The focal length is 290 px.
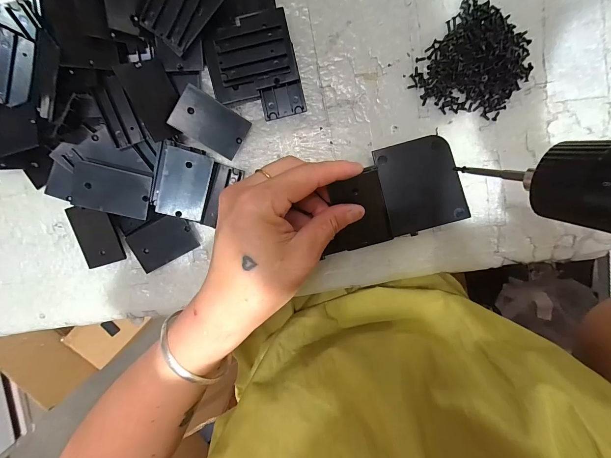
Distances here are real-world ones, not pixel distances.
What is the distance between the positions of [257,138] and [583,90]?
0.270 meters

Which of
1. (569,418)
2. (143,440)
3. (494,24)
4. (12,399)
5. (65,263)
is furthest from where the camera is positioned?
(12,399)

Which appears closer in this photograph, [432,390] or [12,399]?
[432,390]

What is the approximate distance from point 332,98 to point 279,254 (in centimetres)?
15.1

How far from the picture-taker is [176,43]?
212mm

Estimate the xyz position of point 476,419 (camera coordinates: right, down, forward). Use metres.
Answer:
(0.083, 0.093, 0.139)

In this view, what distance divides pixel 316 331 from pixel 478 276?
1.221 m

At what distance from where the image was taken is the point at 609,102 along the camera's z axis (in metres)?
0.232

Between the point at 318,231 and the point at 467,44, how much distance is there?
0.196 meters

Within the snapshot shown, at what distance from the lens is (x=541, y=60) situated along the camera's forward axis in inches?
9.10

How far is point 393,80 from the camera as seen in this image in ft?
0.779

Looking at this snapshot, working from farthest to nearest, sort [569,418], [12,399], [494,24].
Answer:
[12,399], [494,24], [569,418]

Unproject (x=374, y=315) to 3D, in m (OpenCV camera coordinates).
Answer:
(0.071, 0.089, 0.294)

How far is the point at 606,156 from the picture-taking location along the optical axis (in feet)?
0.330

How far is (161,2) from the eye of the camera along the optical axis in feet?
0.682

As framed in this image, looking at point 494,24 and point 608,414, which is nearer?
point 608,414

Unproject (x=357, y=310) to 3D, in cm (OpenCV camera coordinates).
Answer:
(5.5, 8.7, 30.4)

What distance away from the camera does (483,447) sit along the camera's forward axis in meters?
0.128

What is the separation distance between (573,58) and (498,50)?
2.72 inches

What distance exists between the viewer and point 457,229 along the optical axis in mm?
250

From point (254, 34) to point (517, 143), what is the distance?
234mm

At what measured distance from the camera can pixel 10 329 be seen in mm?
274

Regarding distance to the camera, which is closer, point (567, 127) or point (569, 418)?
point (569, 418)
